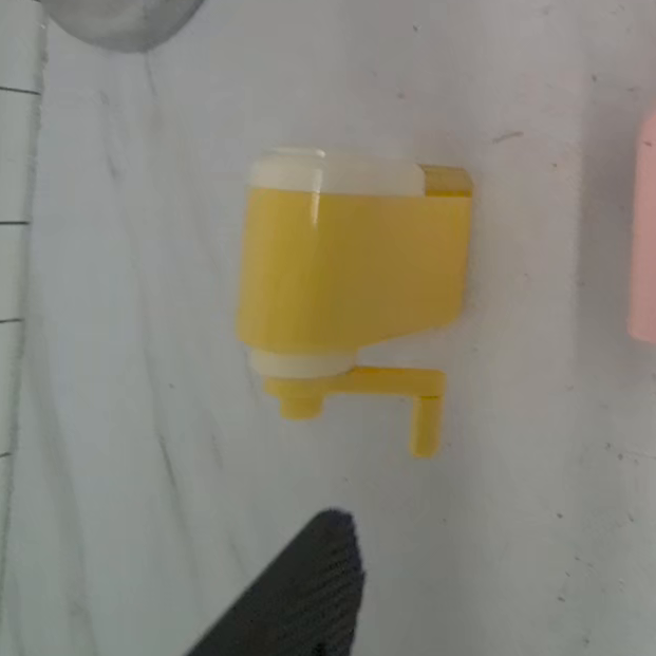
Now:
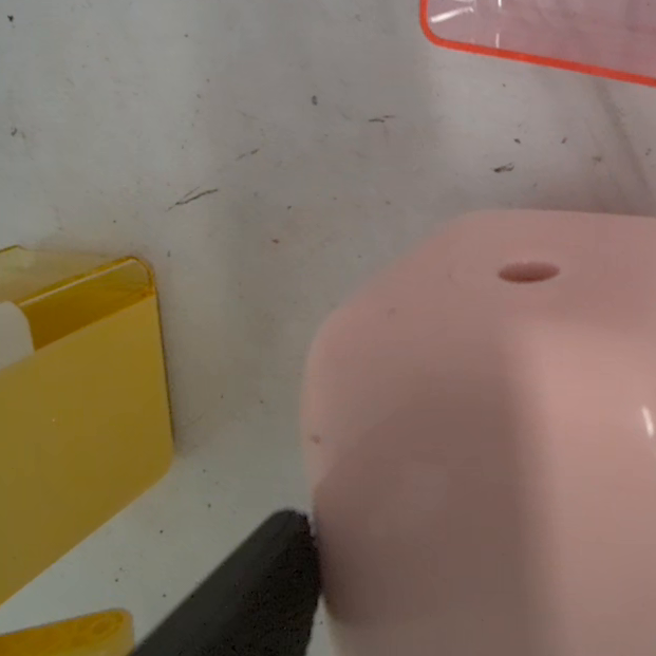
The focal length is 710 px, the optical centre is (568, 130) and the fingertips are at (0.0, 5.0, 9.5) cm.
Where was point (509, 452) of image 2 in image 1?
out of view
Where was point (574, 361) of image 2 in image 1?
out of view
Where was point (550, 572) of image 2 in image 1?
out of view
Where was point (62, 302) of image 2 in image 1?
[437, 175]
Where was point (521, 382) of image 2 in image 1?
out of view
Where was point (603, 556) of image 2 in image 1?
out of view
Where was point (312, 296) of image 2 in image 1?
[572, 201]
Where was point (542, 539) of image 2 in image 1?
out of view
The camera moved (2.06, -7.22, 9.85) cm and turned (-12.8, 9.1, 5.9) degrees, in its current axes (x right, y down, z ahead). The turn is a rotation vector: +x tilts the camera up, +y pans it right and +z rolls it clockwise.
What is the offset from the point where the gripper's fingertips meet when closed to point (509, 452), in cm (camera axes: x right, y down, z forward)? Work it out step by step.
In image 1: out of view, so can't triangulate
Depth: about 8.3 cm
Right of the camera: about -0.7 cm
Down from the camera: about 3.5 cm
Offset = (right, down, depth) - fingertips = (-0.7, 3.5, 8.3) - (0.0, 5.0, 9.5) = (-0.7, -1.5, -1.2) cm
Would closing now pinch that exact spot? no
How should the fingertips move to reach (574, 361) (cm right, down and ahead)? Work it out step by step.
In image 1: out of view, so can't triangulate
Depth: about 8.5 cm
Right of the camera: about 0.1 cm
Down from the camera: about 2.6 cm
Offset = (right, down, depth) - fingertips = (0.1, 2.6, 8.5) - (0.0, 5.0, 9.5) = (0.1, -2.4, -1.0) cm
Would closing now pinch that exact spot? no
